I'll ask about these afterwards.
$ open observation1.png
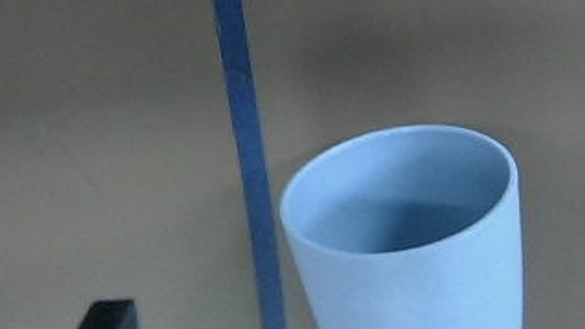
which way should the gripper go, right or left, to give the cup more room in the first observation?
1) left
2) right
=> 1)
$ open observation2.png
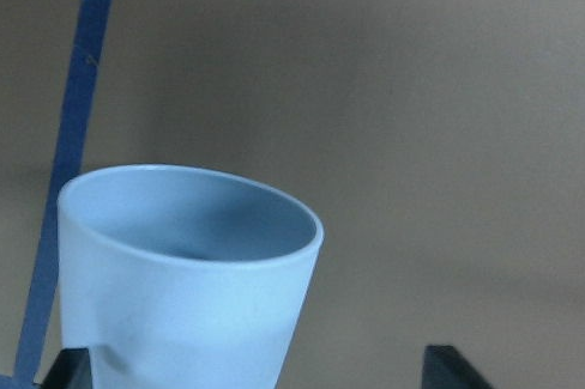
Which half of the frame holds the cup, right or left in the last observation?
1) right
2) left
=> 2)
